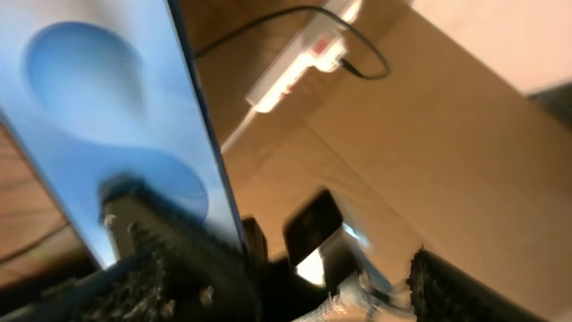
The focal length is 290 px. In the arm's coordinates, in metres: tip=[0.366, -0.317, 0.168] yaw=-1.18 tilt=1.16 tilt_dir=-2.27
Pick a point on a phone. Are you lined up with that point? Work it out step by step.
Phone: pixel (104, 115)
Going straight down, the gripper lands at: (90, 70)
Offset right in the picture ≈ -0.010 m (measured in the arm's xy plane; from this camera angle, the point appears right of the landing spot)
Offset up in the picture ≈ -0.012 m
Picture right, in the arm's axes = (cos(yaw), sin(yaw)) = (cos(-1.18), sin(-1.18)) = (0.381, -0.925)
Picture up, in the arm's axes = (-sin(yaw), cos(yaw)) = (0.925, 0.381)
Move = offset right × picture right + offset up × picture up = -0.010 × (0.381, -0.925) + (-0.012) × (0.925, 0.381) = (-0.015, 0.005) m
Goal = tip + move = (0.366, -0.317) + (-0.015, 0.005) = (0.351, -0.312) m
Distance to move = √((-0.015)² + 0.005²) = 0.016 m
Lined up (within 0.02 m)? 0.016 < 0.02, so yes
